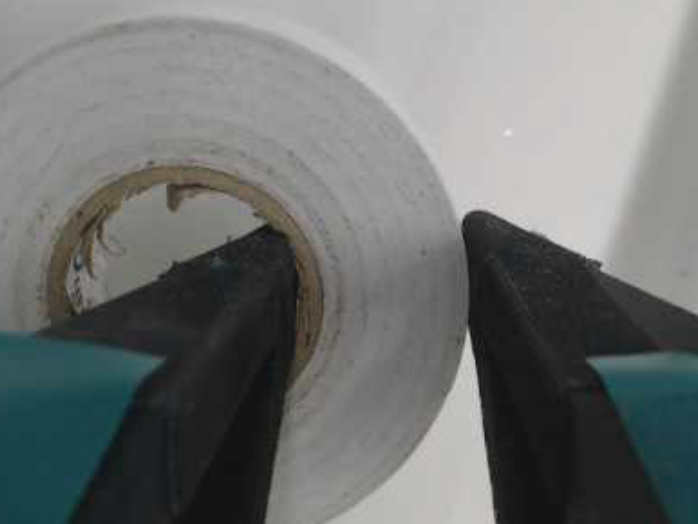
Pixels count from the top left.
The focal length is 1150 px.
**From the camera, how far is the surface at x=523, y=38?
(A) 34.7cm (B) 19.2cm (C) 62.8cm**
B

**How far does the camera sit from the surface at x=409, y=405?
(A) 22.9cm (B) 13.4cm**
B

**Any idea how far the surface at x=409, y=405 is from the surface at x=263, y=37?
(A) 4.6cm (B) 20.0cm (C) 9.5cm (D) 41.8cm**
A

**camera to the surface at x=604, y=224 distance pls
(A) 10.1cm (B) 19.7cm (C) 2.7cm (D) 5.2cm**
B

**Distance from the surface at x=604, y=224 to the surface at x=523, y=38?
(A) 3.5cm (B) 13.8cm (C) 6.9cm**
A

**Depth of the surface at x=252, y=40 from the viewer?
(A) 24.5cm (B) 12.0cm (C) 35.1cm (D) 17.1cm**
B

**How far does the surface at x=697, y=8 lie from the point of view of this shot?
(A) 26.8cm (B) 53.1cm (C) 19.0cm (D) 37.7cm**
C

